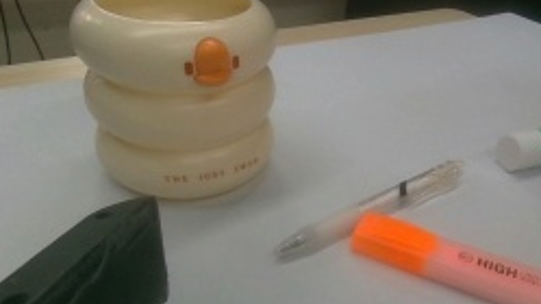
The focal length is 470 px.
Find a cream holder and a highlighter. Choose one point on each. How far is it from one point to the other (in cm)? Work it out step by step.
Cream holder: at (170, 35), depth: about 21.1 cm
Highlighter: at (472, 270), depth: about 22.7 cm
Offset in the image plane: about 17.7 cm
Depth offset = 22.7 - 21.1 = 1.6 cm
Straight-line distance = sqrt(offset in the image plane^2 + depth offset^2) = sqrt(17.7^2 + 1.6^2) = 17.8 cm
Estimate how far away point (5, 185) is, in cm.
26.4
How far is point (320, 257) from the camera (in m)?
0.243
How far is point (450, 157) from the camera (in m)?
0.334
